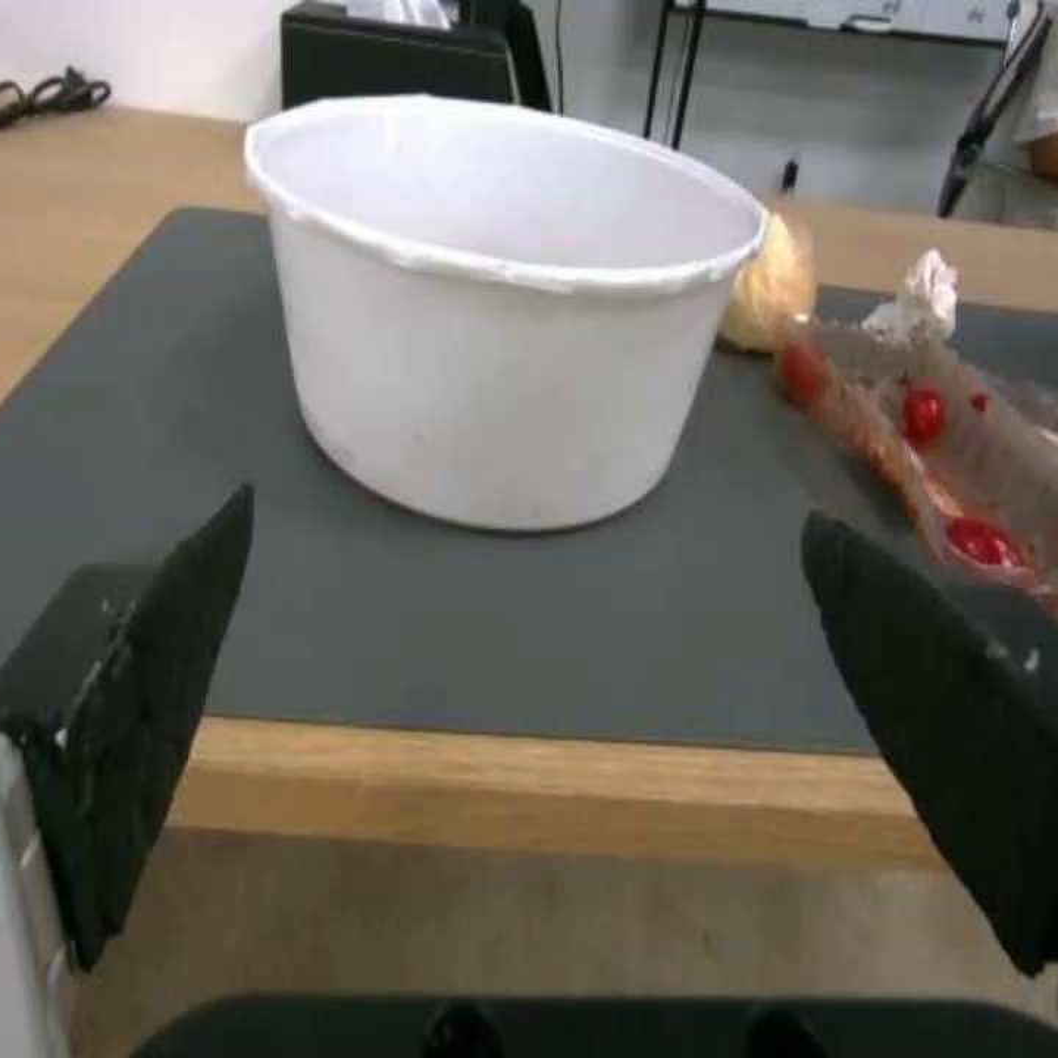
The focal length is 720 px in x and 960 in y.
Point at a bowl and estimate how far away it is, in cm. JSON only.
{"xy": [500, 325], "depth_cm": 25.7}
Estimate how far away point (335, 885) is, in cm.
107.7
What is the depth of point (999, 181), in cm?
181.2
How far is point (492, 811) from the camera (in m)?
0.229
